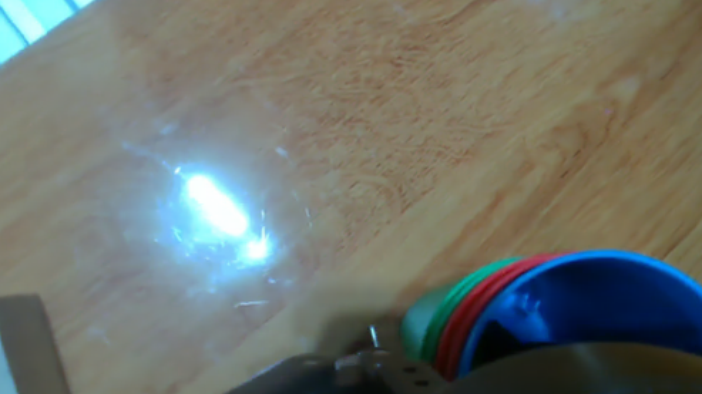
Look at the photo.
Check: point (133, 302) nearer than 200 millimeters to camera? Yes or no? Answer: No
What's the distance from my viewpoint to point (266, 251) in mm? No need to be exact. Answer: 293 millimeters
Estimate depth: point (188, 140). Answer in mm. No need to be exact. Answer: 294 millimeters
Please report the distance between the lens and point (194, 282). Answer in mm. No need to be exact. Answer: 287 millimeters
closest to cam between point (628, 161) and point (49, 347)? Answer: Point (49, 347)
